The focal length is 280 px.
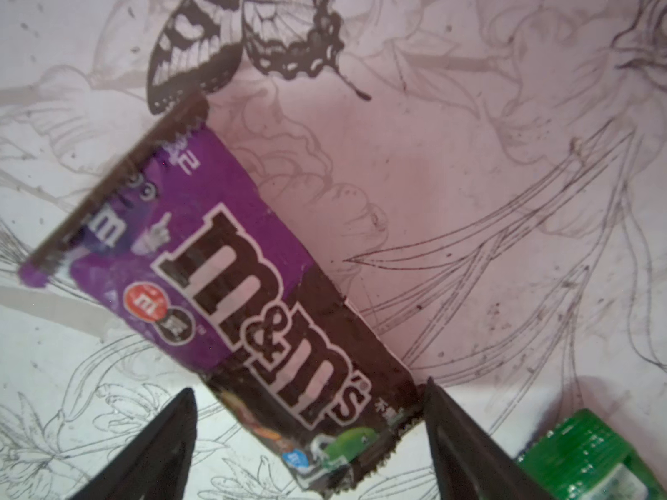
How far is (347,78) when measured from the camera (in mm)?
83

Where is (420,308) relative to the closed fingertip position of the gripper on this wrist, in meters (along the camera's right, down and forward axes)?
(0.038, -0.030, 0.007)

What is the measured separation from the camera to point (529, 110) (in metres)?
0.090

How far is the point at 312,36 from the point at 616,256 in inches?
4.69

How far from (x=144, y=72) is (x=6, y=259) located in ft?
0.254

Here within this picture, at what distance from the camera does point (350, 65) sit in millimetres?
83

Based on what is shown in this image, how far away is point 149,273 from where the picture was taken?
0.217ft

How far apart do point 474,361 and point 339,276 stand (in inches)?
2.32

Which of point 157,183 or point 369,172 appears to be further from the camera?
point 369,172

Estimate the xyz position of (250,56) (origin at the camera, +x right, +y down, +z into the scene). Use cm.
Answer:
(-2.5, -5.3, 8.0)

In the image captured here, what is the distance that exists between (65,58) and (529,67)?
137mm

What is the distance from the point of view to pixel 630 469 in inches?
4.08

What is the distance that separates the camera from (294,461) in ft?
0.296

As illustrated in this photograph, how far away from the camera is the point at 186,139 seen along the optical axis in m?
0.062

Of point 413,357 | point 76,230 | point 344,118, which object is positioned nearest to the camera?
point 76,230

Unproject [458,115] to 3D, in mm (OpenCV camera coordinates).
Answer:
(37, -38, 88)

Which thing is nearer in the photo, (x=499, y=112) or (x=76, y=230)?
(x=76, y=230)

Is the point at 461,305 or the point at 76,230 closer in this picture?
the point at 76,230

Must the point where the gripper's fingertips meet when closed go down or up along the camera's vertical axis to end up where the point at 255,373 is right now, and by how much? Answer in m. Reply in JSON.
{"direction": "up", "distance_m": 0.017}

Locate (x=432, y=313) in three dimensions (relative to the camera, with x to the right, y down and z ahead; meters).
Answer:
(0.034, 0.021, 0.103)

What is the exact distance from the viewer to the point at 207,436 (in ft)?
0.357

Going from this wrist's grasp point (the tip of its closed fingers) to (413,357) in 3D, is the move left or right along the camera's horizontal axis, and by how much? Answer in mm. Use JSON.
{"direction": "right", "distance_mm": 37}

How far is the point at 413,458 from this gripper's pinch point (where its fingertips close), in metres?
0.054

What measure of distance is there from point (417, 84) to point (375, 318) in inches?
2.81

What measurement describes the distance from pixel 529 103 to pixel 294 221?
7.8cm

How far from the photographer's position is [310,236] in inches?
3.67

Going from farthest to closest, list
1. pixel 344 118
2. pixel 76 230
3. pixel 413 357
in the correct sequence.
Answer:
1. pixel 413 357
2. pixel 344 118
3. pixel 76 230
